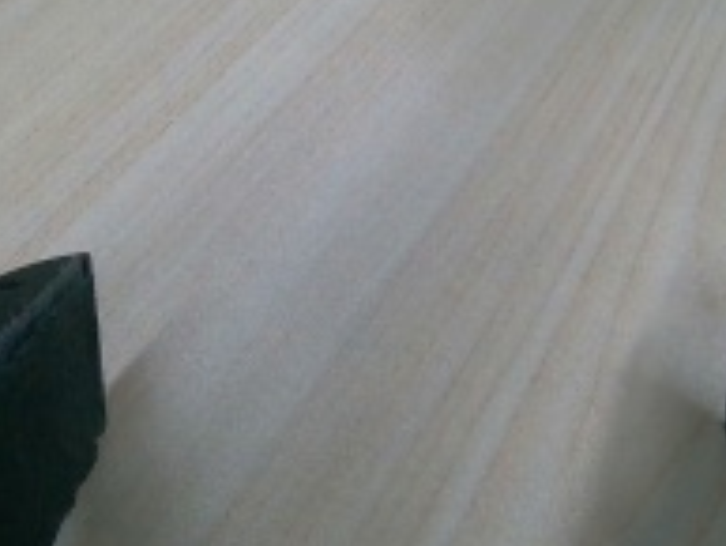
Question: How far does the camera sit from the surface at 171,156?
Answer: Around 0.122m.

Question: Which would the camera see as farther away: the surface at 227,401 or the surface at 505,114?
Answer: The surface at 505,114.

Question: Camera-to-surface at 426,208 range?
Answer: Around 0.119m.

